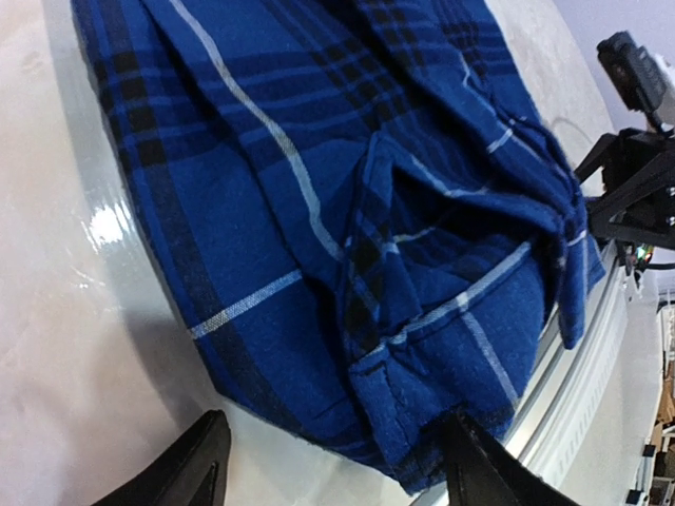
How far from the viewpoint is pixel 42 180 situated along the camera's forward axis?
78mm

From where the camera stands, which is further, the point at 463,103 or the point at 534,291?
the point at 463,103

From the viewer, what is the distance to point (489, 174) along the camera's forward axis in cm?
12.6

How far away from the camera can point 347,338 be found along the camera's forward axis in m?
0.085

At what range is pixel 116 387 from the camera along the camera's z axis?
0.082 metres

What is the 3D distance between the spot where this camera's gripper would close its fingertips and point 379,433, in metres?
0.016

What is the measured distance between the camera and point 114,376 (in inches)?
3.25

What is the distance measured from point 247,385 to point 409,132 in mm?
96

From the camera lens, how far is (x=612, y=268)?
1.020ft

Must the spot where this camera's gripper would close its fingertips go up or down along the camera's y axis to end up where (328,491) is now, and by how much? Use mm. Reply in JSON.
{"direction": "down", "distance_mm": 36}

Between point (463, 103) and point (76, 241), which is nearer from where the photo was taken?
point (76, 241)

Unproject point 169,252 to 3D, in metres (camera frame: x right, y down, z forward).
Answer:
(-0.040, 0.001, 0.080)

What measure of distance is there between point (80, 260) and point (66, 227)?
0.034 ft

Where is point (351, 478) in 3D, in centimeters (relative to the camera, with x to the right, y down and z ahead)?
(0.6, 8.7, 11.6)

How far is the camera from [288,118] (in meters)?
0.097

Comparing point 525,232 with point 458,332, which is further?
point 525,232

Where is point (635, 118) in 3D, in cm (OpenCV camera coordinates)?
(53.0, -22.8, 45.0)

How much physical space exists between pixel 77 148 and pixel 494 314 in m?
0.129

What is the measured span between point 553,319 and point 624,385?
262 millimetres

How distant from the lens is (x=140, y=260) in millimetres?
92

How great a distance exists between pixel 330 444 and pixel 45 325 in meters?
0.085

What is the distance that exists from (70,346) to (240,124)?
0.077 meters

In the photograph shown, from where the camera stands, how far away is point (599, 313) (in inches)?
10.63

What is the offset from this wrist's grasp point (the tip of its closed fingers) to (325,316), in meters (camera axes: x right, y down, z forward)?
(-0.003, -0.034, 0.001)

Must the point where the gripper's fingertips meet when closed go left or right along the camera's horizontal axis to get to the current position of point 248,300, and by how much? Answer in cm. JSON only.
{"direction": "left", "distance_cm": 2.1}
